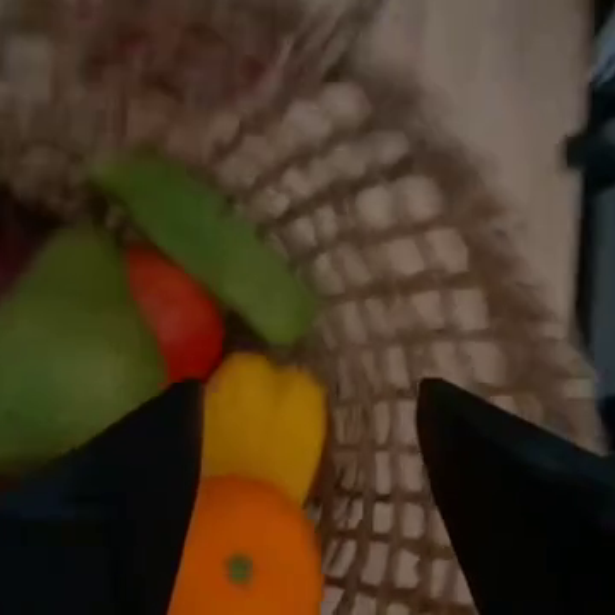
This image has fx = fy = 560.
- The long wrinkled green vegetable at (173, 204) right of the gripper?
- no
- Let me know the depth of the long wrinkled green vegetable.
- 262 mm
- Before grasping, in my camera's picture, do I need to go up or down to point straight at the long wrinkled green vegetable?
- up
